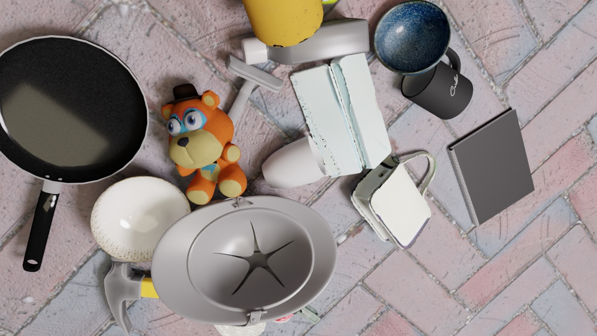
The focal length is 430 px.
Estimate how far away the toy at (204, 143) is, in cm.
62.6
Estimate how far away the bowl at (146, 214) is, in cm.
66.2
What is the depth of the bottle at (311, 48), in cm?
61.8
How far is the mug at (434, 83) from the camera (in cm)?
71.3
